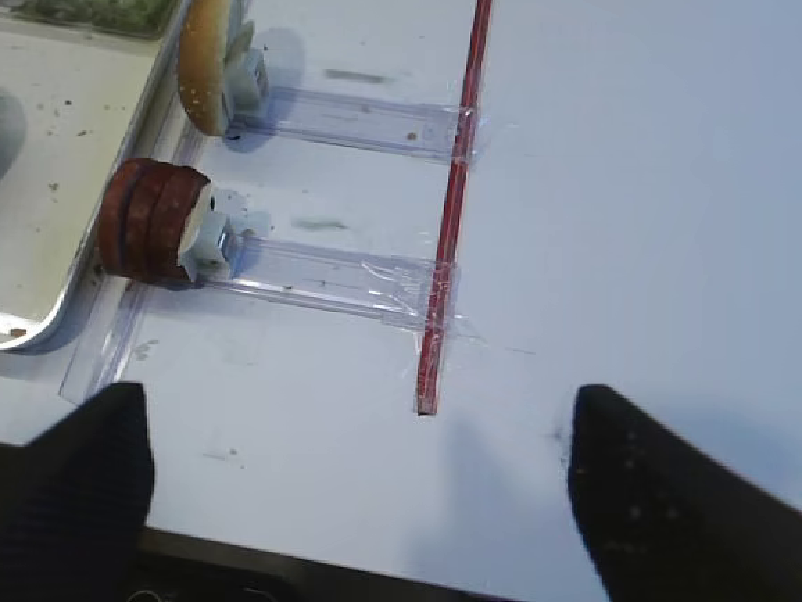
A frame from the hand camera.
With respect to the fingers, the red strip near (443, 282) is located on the right.
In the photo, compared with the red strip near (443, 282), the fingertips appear lower.
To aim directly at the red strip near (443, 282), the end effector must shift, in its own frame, down.
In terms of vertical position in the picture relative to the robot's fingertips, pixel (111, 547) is further down.
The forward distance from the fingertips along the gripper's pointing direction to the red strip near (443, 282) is 24.8 cm.
